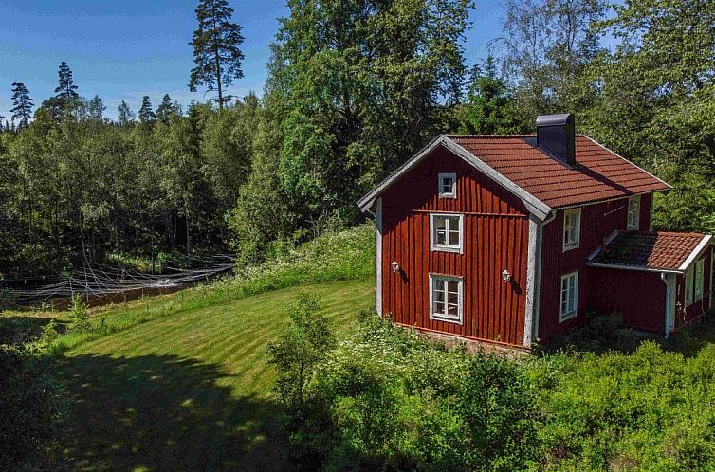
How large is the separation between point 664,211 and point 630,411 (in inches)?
676

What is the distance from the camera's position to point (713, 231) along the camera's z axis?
881 inches

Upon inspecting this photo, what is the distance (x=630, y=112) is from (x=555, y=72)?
9020 millimetres

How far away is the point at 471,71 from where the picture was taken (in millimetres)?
33781

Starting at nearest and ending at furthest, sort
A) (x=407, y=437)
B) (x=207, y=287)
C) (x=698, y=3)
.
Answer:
(x=407, y=437) < (x=698, y=3) < (x=207, y=287)

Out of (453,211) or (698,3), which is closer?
(453,211)

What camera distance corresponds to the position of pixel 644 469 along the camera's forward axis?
9070 millimetres

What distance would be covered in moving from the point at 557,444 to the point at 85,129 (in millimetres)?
48582

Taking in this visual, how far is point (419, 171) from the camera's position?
53.7ft

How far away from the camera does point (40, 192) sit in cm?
4381

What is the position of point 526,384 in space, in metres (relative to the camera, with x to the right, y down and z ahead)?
(4.06, 3.56, 12.25)

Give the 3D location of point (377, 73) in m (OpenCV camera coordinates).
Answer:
(1.31, -10.47, 32.88)

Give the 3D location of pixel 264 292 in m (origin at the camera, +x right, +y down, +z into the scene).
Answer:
(-4.75, 2.87, 25.94)

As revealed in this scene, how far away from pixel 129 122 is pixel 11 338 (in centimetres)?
7604

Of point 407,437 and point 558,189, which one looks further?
point 558,189

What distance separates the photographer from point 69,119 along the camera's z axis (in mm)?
45406

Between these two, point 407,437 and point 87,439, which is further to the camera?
point 87,439

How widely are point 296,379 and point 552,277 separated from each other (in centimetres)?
813

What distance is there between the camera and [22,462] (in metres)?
8.01

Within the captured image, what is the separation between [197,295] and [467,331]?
16.7m

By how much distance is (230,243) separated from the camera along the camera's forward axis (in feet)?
136

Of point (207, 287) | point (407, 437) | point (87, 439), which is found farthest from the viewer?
point (207, 287)

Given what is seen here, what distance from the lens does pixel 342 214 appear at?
1399 inches
